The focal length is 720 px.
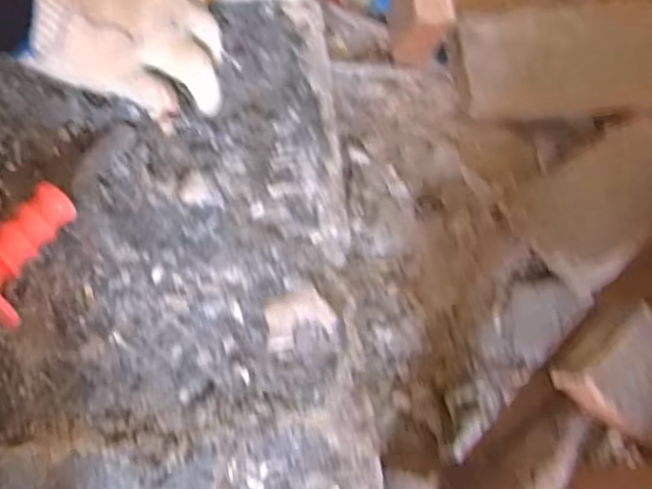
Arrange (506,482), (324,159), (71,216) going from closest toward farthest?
(506,482), (71,216), (324,159)

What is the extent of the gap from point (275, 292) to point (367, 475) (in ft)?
0.460

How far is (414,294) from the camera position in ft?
2.077

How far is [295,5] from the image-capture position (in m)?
0.579

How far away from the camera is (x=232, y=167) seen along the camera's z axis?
548mm

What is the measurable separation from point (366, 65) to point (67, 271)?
1.057 feet

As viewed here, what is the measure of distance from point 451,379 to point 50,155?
37.5 centimetres

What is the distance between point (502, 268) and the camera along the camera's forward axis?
64.4 cm

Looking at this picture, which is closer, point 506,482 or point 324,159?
point 506,482

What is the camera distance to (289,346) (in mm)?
518

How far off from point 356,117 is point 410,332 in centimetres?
19.4

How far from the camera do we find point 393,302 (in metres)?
0.619

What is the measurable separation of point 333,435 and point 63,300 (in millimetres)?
217

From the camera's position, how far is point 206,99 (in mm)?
516

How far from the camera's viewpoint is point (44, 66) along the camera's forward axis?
45.7cm

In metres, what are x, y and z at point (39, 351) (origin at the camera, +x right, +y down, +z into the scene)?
(-0.206, 0.078, 0.501)

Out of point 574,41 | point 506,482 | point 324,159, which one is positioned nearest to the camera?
point 506,482

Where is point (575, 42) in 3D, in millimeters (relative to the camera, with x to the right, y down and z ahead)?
(205, -169, 624)

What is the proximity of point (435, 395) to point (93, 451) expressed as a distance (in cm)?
28.3

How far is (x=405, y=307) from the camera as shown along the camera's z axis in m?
0.619

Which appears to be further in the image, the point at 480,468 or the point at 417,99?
the point at 417,99

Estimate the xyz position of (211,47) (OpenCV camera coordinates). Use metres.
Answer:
(-0.081, -0.141, 0.503)

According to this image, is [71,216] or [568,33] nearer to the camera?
[71,216]
